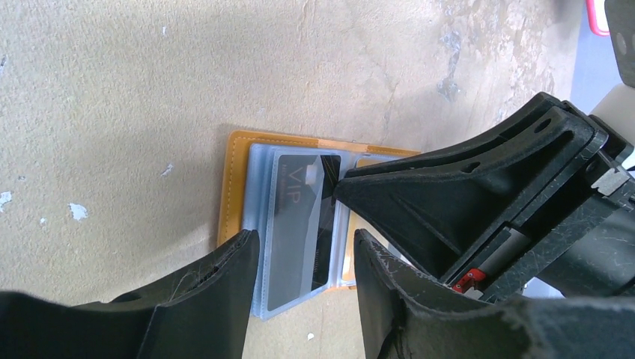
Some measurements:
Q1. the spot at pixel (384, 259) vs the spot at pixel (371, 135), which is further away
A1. the spot at pixel (371, 135)

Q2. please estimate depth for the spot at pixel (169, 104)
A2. 5.5 inches

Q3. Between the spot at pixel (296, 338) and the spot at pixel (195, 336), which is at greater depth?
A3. the spot at pixel (296, 338)

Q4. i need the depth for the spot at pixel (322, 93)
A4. 7.5 inches

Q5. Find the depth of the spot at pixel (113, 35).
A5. 4.8 inches

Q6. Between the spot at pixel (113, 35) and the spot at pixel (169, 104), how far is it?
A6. 1.2 inches

